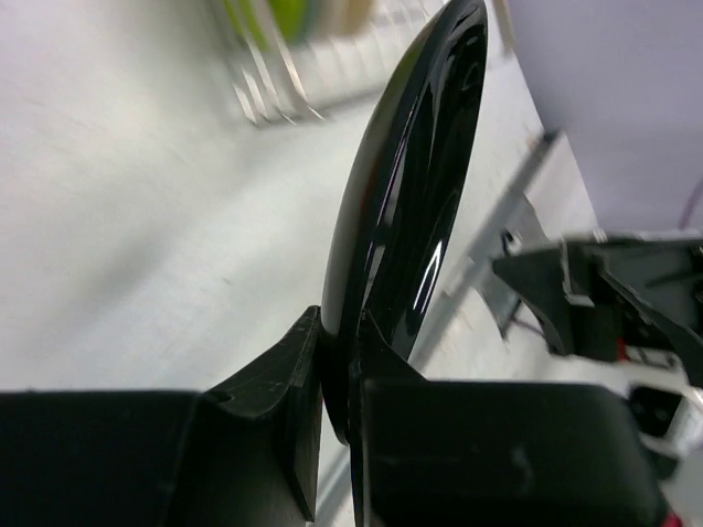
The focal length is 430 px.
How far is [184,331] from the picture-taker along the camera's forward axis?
0.340 metres

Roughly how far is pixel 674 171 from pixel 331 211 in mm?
640

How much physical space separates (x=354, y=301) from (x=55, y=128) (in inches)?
11.20

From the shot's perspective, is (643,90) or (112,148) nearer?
(112,148)

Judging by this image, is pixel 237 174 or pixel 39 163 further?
pixel 237 174

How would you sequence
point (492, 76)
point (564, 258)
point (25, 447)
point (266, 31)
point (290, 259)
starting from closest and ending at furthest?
point (25, 447) < point (266, 31) < point (564, 258) < point (290, 259) < point (492, 76)

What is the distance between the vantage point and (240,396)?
0.073 meters

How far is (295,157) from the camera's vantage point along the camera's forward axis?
0.411m

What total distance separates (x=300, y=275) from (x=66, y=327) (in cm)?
19.3

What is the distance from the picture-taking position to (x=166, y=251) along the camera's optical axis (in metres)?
0.332

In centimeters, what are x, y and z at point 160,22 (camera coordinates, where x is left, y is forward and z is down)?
(14.7, 33.2, -18.6)

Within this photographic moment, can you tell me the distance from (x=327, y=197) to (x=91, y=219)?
21.1 cm

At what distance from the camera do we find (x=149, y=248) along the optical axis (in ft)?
1.063

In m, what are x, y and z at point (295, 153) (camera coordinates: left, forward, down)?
(0.053, 0.411, -0.104)

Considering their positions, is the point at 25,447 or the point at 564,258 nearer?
the point at 25,447

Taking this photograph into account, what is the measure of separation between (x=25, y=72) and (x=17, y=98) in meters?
0.019

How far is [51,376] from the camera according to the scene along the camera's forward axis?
0.923ft

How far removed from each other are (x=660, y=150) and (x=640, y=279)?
1.920ft

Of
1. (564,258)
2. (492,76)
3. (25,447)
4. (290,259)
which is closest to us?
(25,447)

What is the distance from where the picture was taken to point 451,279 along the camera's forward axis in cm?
56.8

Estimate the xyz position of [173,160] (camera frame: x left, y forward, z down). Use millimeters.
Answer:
(139, 337, -81)

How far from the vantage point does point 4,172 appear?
0.882 ft

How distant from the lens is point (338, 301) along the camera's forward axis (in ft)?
0.363
